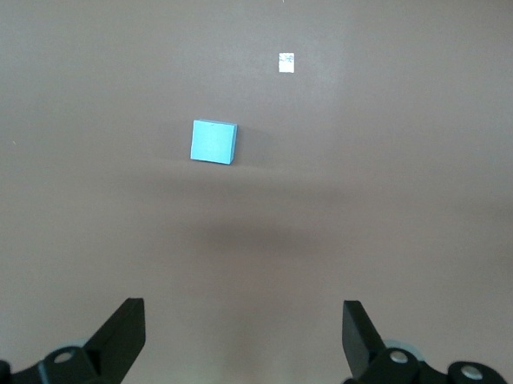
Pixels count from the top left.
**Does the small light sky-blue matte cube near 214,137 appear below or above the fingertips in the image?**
The small light sky-blue matte cube near 214,137 appears above the fingertips in the image.

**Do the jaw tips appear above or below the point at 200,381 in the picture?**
In the picture, the jaw tips are above the point at 200,381.

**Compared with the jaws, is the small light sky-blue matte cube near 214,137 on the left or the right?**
For the small light sky-blue matte cube near 214,137, it's left.

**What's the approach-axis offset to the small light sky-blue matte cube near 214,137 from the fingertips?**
That'd be 14.2 in.

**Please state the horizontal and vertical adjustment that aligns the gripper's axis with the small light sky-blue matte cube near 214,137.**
In the end effector's frame, pointing the fingers straight at the small light sky-blue matte cube near 214,137 calls for a shift of 2.7 in to the left and 3.8 in up.

